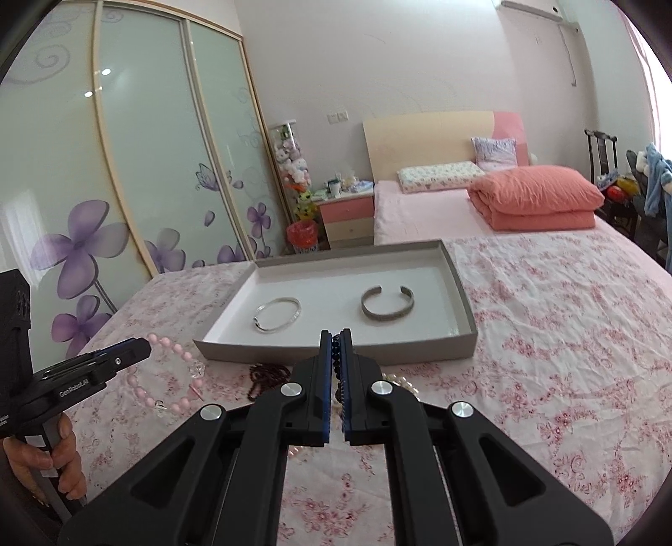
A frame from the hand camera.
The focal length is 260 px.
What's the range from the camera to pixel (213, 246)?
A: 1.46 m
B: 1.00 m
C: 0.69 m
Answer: A
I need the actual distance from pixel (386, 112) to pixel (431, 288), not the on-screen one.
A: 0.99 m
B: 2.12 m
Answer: B
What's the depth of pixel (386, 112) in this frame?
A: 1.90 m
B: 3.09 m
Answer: A
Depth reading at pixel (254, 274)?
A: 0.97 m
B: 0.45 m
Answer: B
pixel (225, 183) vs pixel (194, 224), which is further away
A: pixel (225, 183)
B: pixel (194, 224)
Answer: A
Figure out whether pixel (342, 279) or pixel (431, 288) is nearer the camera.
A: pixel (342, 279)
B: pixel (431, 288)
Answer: B
